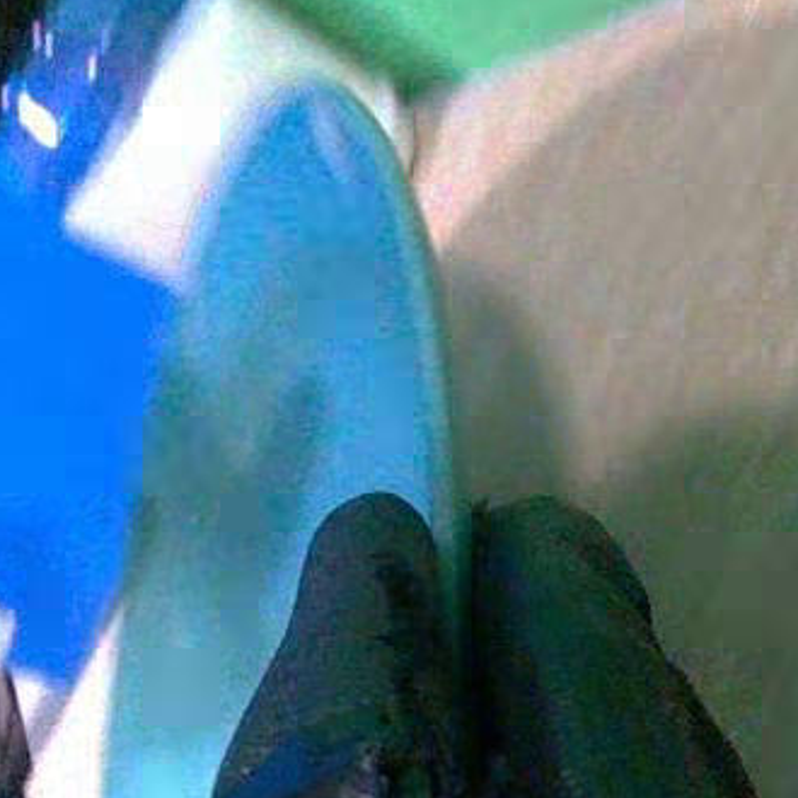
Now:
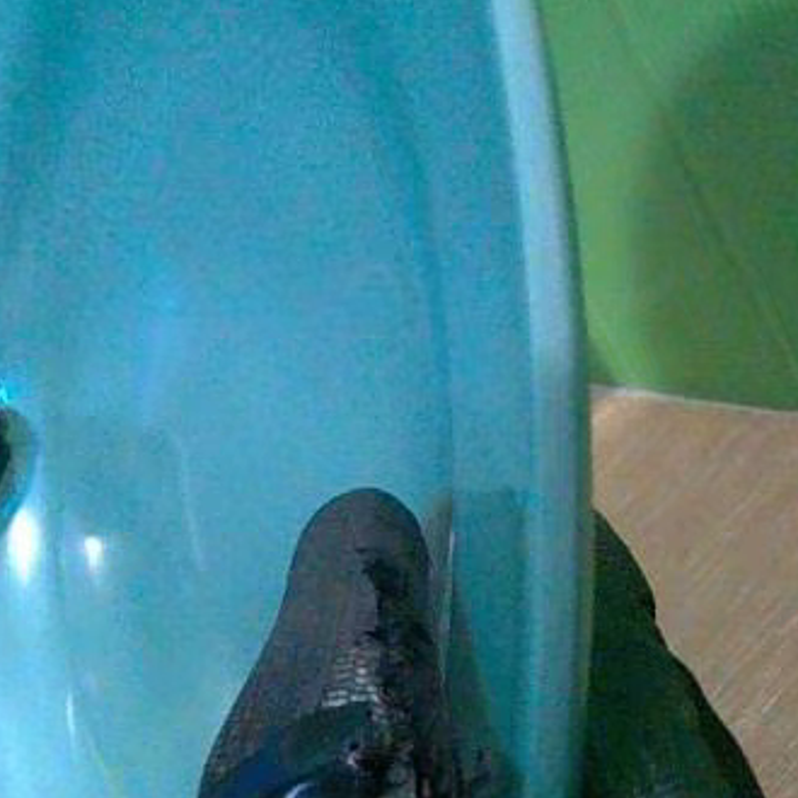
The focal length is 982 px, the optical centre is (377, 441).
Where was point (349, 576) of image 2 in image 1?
on the gripper
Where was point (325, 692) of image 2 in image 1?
on the gripper
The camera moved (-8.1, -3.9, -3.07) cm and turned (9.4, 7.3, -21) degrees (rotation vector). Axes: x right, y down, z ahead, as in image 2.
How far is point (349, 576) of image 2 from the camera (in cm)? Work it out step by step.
In image 1: it moves with the camera, so can't triangulate
Depth ≈ 7.6 cm
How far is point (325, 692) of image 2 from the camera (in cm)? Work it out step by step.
In image 1: it moves with the camera, so can't triangulate
Depth ≈ 6.5 cm
